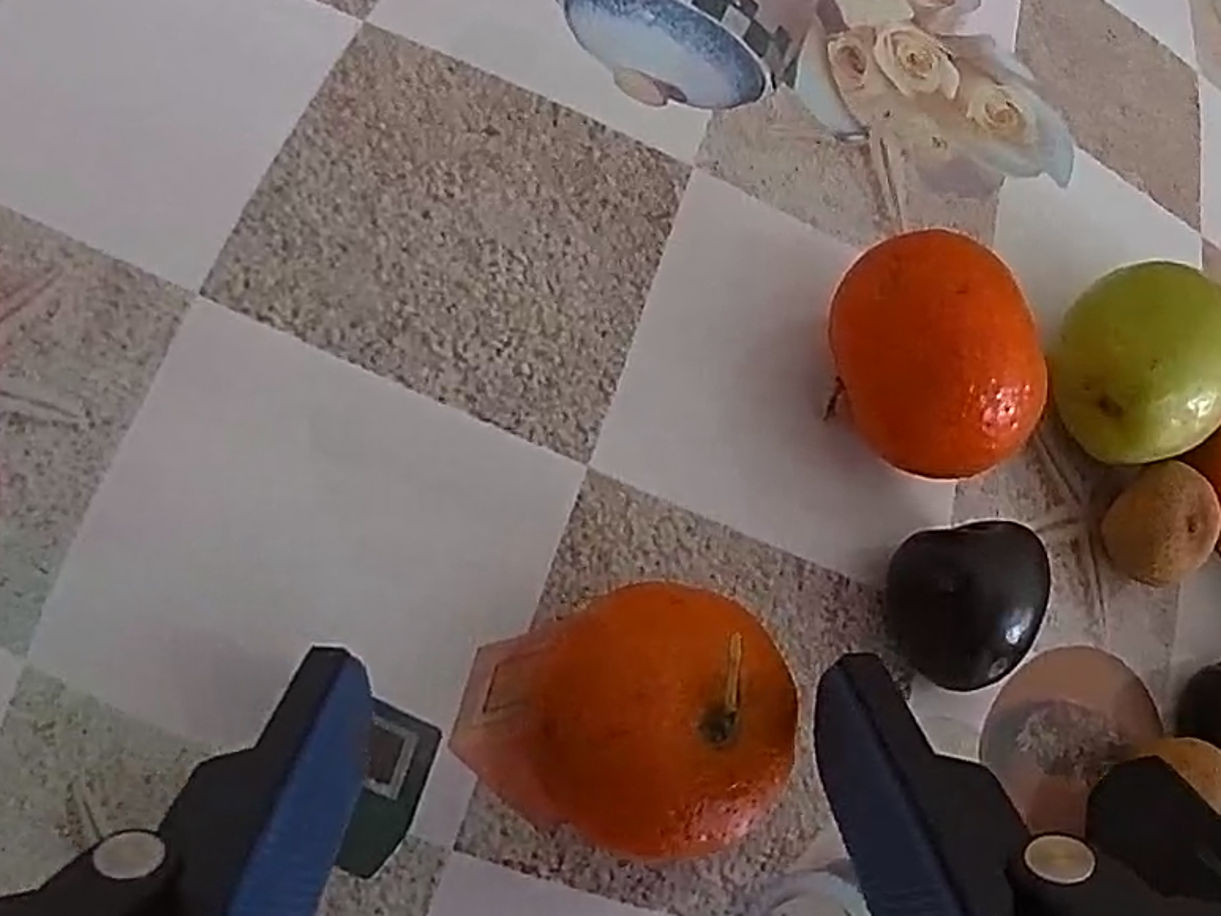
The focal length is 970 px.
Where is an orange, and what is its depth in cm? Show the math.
Pixel: (940, 364)
Endpoints: (904, 233), (969, 476)
Apparent size = sqrt((969 - 904)^2 + (476 - 233)^2) = 252 px
Real size: about 3.9 cm
Distance = focal length * real size / apparent size = 970 * 3.9 / 252 = 15.0 cm
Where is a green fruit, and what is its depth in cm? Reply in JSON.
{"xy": [1150, 357], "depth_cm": 15.4}
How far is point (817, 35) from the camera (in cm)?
19.3
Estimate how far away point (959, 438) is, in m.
0.142
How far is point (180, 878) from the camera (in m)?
0.072
